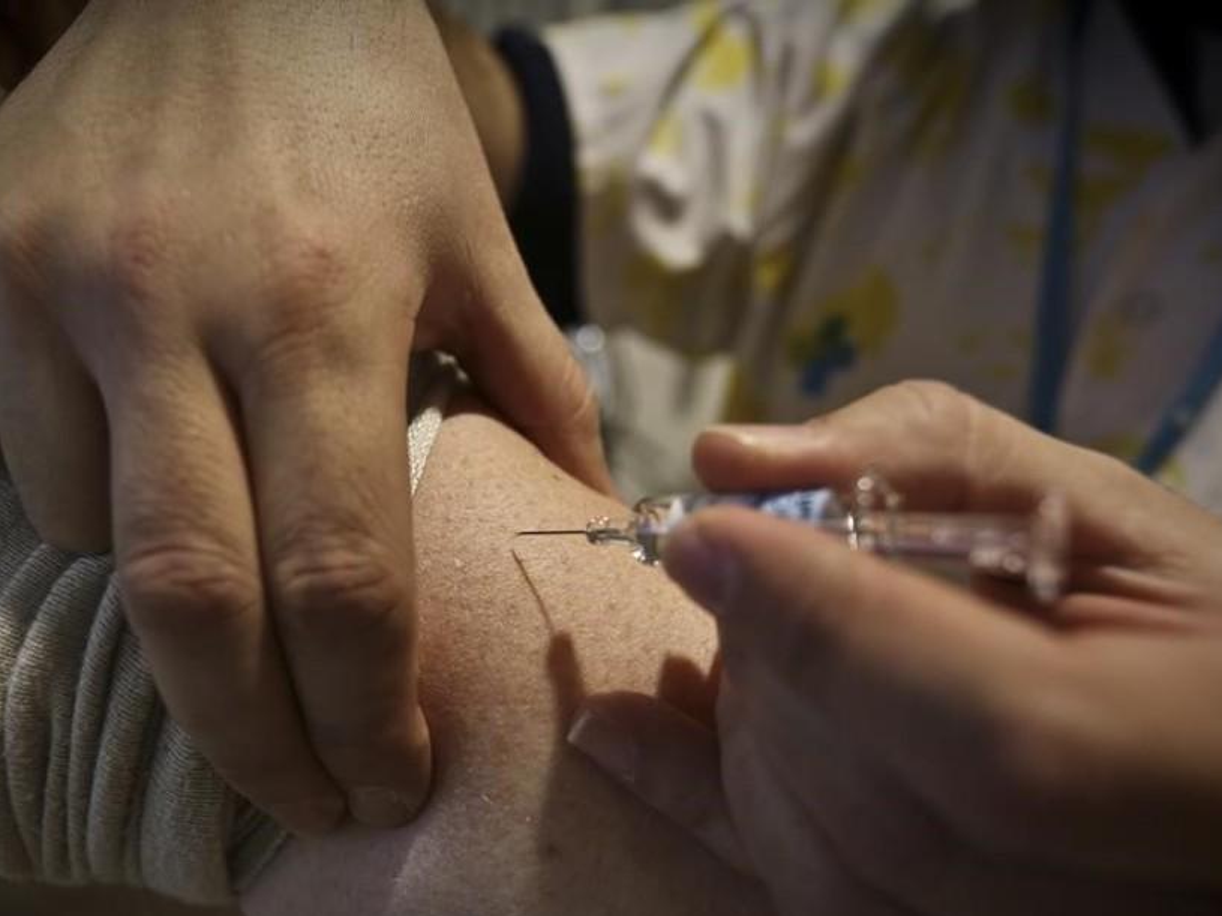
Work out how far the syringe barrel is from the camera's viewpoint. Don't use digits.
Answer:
twenty-three centimetres
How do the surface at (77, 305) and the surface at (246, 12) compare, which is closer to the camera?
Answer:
the surface at (77, 305)
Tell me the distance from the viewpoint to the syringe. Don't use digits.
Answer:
twenty-two centimetres
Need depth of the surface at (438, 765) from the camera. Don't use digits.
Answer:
twenty-seven centimetres
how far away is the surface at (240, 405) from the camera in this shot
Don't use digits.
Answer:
twenty-four centimetres
